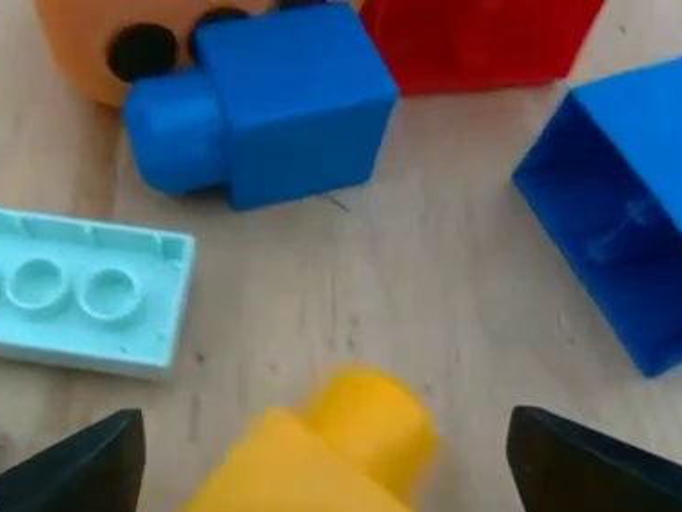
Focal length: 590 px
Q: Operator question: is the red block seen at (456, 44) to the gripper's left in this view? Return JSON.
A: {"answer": false}
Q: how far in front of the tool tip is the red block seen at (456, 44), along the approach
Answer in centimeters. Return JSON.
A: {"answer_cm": 7.9}
